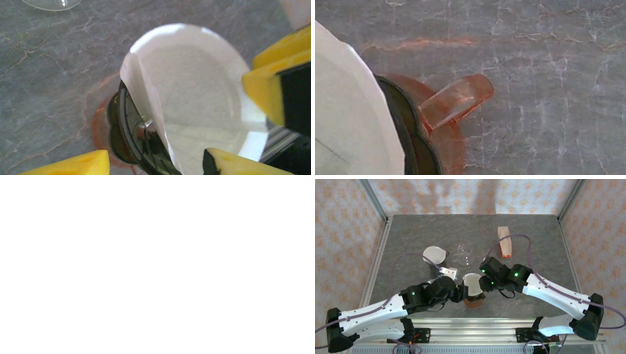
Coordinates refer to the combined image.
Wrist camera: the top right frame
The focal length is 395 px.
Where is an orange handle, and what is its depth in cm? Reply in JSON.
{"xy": [454, 104], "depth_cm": 19.4}
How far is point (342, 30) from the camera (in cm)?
28.2
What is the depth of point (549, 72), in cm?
25.3
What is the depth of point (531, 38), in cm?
25.5
